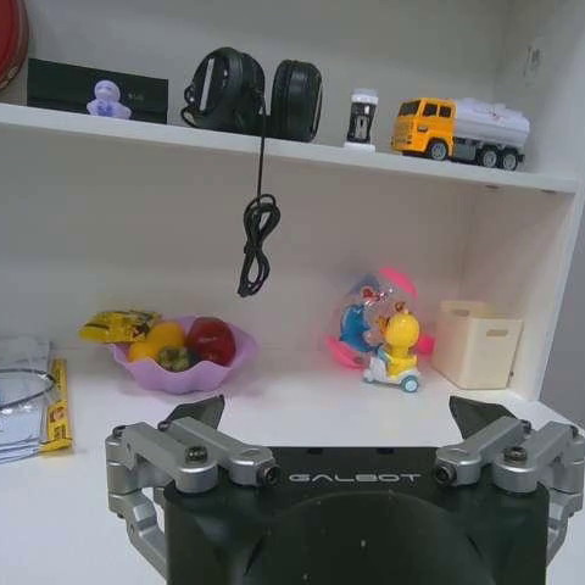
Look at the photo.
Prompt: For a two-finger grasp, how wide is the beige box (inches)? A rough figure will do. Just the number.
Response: 5

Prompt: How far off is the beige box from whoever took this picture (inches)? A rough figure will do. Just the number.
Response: 29

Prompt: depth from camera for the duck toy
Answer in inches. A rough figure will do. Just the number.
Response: 29

